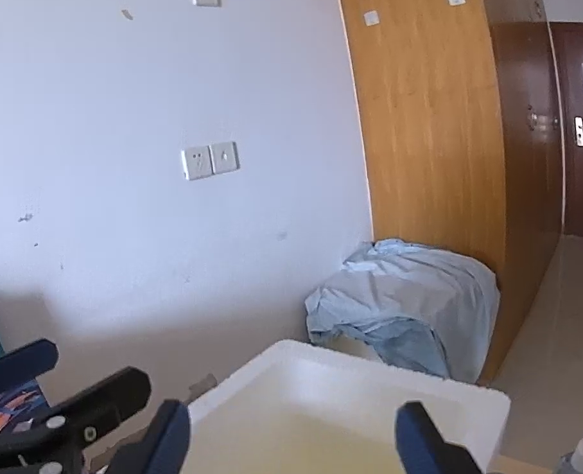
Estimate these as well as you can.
Input: Is the foam box @ (452,414) nearer the camera than pixel (302,401), or is it the reverse?
a: pixel (302,401)
b: the foam box @ (452,414)
Output: b
Input: what is distance of pixel (203,258) to the camera
a: 386 cm
b: 204 cm
c: 108 cm
d: 732 cm
Output: c
Input: Which is at less depth: pixel (551,298) or pixel (126,354)?
a: pixel (126,354)
b: pixel (551,298)
Output: a
Input: Depth of pixel (540,457) from the viewer?
a: 191 cm
b: 51 cm
c: 26 cm
d: 98 cm
Output: d
Input: Could you tell me how far apart the foam box @ (452,414) and pixel (302,401) really are?
a: 63 cm
b: 36 cm
c: 11 cm
d: 20 cm
Output: c
Input: Is the distance from the camera to pixel (190,192) greater than the distance to pixel (91,117)?
a: No
b: Yes
Output: b
